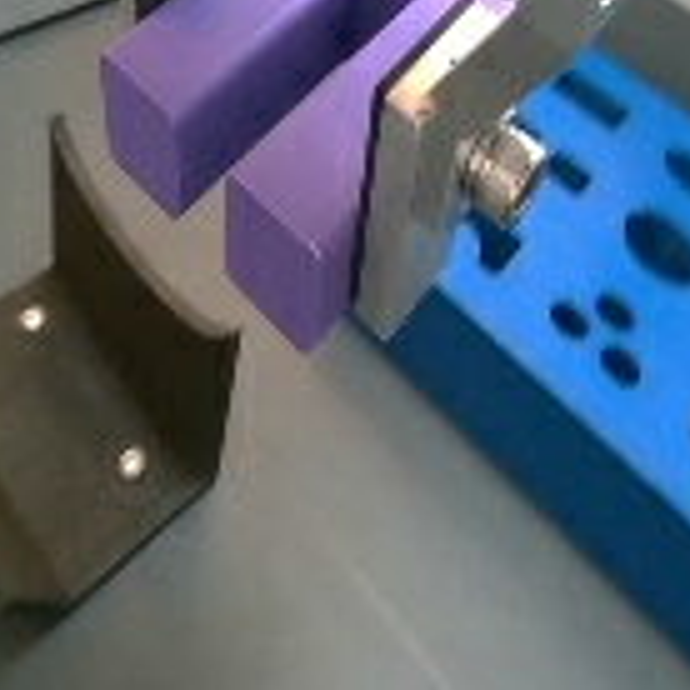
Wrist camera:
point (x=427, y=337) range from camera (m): 0.383
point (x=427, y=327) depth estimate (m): 0.380
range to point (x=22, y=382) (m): 0.332
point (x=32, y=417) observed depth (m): 0.324
